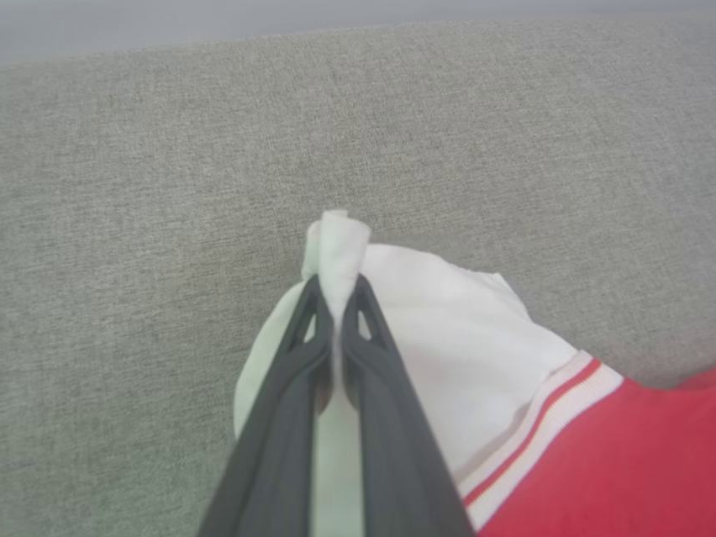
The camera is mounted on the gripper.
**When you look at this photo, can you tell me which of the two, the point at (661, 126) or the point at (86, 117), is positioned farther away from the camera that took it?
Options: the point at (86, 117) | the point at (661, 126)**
the point at (661, 126)

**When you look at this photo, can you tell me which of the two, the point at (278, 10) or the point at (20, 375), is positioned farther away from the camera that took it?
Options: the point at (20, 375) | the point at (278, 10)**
the point at (278, 10)

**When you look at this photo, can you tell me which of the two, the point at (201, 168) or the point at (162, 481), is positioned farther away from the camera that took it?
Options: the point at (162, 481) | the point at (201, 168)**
the point at (201, 168)

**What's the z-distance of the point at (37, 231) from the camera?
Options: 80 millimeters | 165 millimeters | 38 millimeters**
165 millimeters

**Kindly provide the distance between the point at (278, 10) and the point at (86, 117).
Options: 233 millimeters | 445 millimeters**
233 millimeters

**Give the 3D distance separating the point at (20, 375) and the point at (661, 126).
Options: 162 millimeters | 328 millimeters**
328 millimeters

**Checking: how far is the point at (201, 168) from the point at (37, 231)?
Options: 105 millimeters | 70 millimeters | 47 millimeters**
70 millimeters

